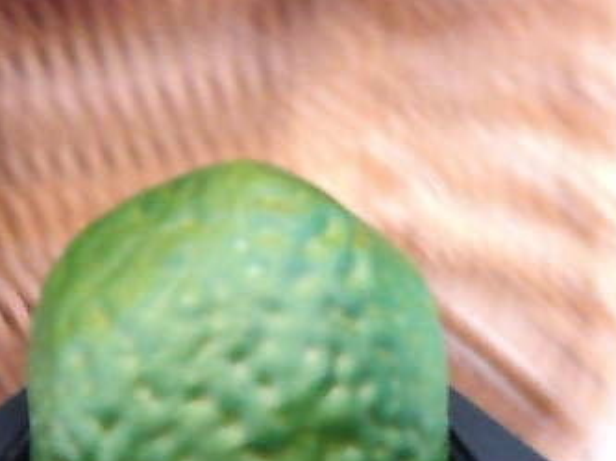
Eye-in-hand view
Let me know the depth of the avocado @ (239,400). around 7.8 cm
Let me know the depth of the spot at (178,313). around 8.1 cm
Let me know the depth of the wicker basket @ (185,117). around 17.9 cm
